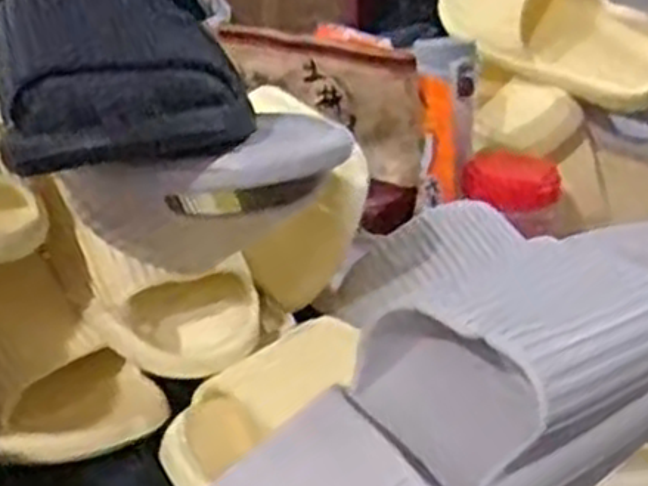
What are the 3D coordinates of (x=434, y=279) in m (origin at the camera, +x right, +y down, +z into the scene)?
(0.065, 0.022, 0.605)

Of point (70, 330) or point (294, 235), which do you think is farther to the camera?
point (294, 235)

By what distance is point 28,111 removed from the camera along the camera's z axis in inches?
17.70

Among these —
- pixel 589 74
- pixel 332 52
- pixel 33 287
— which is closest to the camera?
pixel 33 287

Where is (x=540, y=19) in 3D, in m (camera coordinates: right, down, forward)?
(0.222, -0.227, 1.062)

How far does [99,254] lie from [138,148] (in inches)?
4.52

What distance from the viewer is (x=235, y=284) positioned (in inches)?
23.56

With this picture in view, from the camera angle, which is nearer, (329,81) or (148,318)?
(148,318)

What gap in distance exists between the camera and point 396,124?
881mm

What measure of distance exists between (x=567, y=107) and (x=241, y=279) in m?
0.539

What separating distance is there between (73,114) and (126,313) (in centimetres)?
13.8

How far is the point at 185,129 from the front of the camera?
0.455 meters

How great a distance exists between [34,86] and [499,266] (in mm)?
264

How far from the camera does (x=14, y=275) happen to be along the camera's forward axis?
58.9cm

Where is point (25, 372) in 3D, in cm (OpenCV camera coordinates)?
(-15.6, 6.9, 55.6)

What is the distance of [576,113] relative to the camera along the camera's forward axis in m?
1.033

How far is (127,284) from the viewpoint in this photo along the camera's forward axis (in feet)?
1.811

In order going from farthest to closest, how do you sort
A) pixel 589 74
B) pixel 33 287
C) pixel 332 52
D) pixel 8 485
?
pixel 589 74
pixel 332 52
pixel 33 287
pixel 8 485

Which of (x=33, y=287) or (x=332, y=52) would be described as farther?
(x=332, y=52)

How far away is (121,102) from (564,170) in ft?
2.277

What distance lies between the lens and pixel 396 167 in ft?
2.999

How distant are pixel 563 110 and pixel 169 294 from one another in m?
0.586

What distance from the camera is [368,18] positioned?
2.550 meters
